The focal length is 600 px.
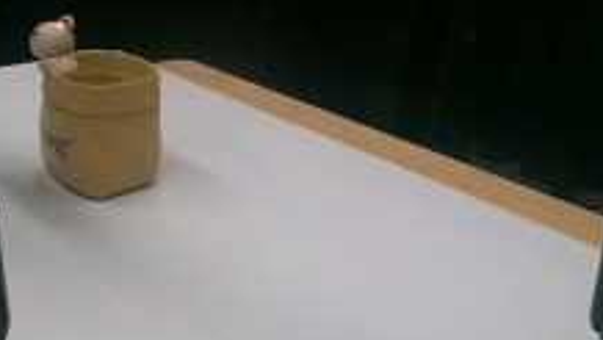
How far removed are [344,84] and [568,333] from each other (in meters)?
1.489

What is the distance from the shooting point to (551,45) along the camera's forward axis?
6.272 feet

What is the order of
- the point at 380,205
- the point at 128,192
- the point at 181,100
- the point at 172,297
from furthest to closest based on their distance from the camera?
the point at 181,100
the point at 380,205
the point at 128,192
the point at 172,297

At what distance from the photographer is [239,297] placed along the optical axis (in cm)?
30.5

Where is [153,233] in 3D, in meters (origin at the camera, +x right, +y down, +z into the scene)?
(-0.088, 0.037, 0.348)

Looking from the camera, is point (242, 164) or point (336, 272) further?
point (242, 164)

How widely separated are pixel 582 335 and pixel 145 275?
0.734ft

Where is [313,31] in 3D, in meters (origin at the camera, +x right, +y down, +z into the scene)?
(0.031, -0.395, 1.733)

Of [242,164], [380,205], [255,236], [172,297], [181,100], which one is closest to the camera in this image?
[172,297]

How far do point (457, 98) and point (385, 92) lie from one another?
0.704 ft

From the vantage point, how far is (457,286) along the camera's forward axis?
34.1cm

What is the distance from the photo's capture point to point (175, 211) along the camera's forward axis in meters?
0.376

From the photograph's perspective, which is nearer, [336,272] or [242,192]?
[336,272]

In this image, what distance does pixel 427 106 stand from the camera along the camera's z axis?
1.723 meters

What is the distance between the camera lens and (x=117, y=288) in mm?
297

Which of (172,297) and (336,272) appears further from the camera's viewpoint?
(336,272)

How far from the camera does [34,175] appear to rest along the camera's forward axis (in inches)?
15.50

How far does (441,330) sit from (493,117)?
1853 mm

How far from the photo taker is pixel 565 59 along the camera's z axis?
1.915 metres

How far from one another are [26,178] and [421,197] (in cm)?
27.3

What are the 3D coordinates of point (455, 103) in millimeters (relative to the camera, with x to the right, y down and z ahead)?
(437, -191, 1786)

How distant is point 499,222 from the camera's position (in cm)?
41.5

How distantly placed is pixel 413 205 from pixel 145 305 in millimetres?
208
